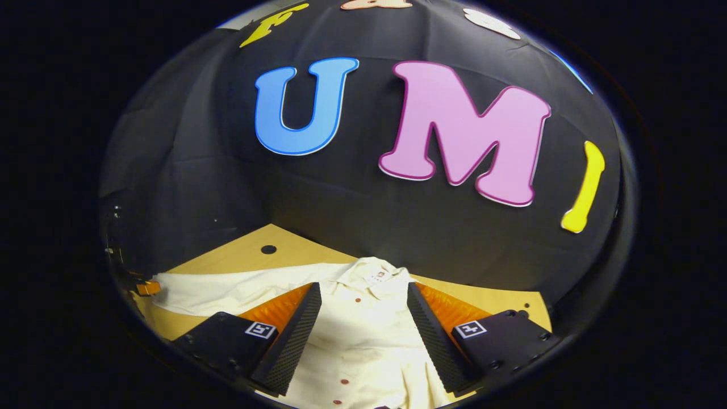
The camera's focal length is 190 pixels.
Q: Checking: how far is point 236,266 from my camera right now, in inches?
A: 16.1 inches
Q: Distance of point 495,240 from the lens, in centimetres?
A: 36.2 centimetres
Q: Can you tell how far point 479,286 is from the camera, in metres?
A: 0.443 metres
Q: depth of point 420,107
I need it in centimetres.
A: 29.6 centimetres
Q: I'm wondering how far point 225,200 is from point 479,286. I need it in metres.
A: 0.949 metres
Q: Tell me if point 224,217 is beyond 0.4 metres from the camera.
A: Yep
